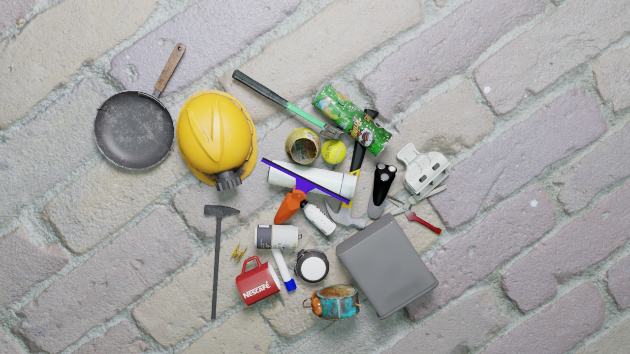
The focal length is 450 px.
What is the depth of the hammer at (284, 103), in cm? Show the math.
Opposite edges: (232, 74), (339, 137)
Physical size across the view ≈ 31.8 cm
Size in the image = sqrt((339 - 232)^2 + (137 - 74)^2) = 124 px
Depth = focal length * physical size / size in the image = 450 * 31.8 / 124 = 115.4 cm
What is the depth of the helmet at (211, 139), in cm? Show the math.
Opposite edges: (218, 90), (218, 188)
Physical size across the view ≈ 24.6 cm
Size in the image = 188 - 90 = 98 px
Depth = focal length * physical size / size in the image = 450 * 24.6 / 98 = 113.0 cm
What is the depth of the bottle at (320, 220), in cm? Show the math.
Opposite edges: (301, 202), (333, 232)
Physical size across the view ≈ 11.9 cm
Size in the image = sqrt((333 - 301)^2 + (232 - 202)^2) = 44 px
Depth = focal length * physical size / size in the image = 450 * 11.9 / 44 = 121.7 cm
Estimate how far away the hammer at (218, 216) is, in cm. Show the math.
Opposite edges: (214, 205), (214, 319)
Physical size across the view ≈ 31.4 cm
Size in the image = 319 - 205 = 114 px
Depth = focal length * physical size / size in the image = 450 * 31.4 / 114 = 123.9 cm
